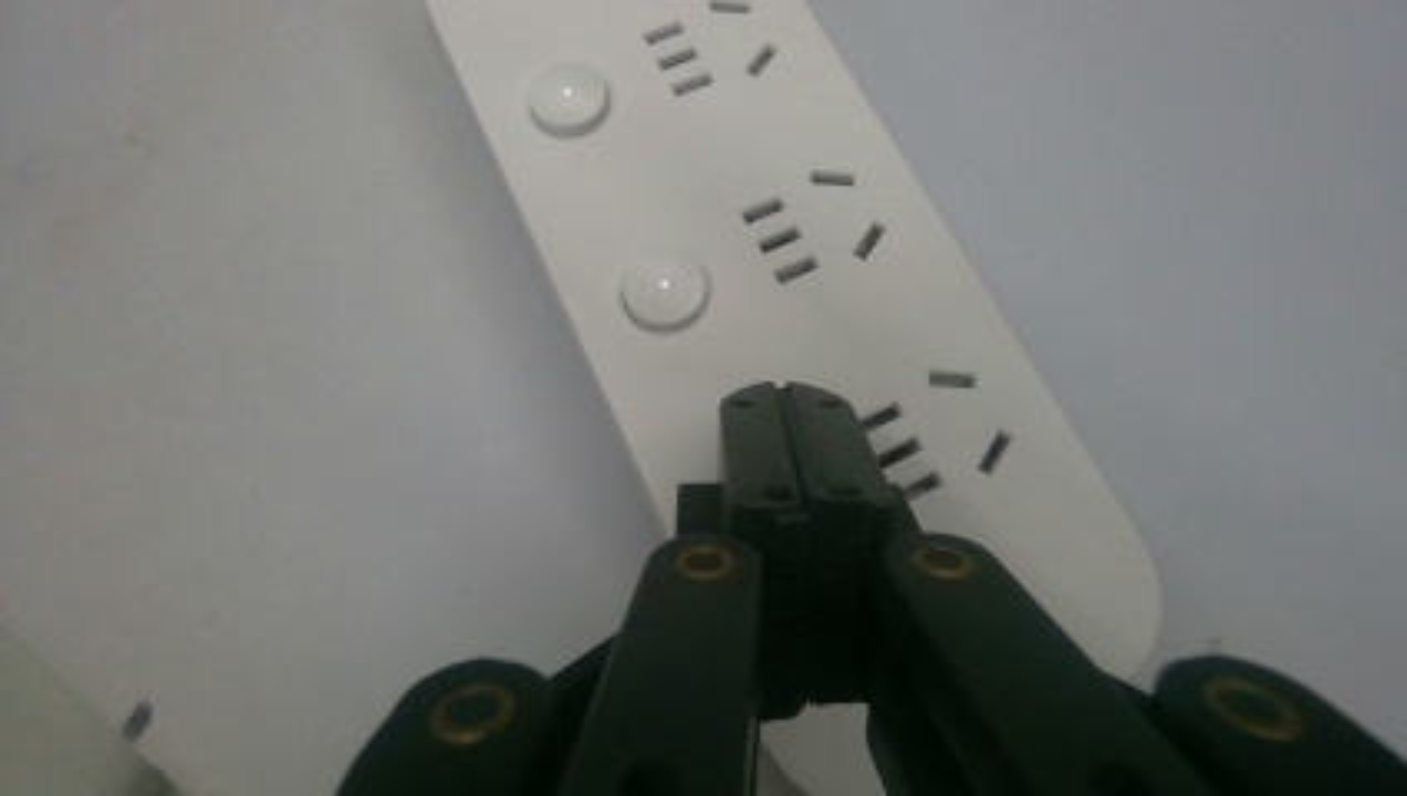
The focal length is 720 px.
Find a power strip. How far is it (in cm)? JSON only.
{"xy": [748, 253], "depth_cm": 12.3}
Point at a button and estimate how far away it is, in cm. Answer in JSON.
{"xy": [569, 94], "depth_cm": 13.0}
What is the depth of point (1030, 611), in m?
0.061
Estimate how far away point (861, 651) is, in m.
0.074
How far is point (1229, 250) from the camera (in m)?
0.164
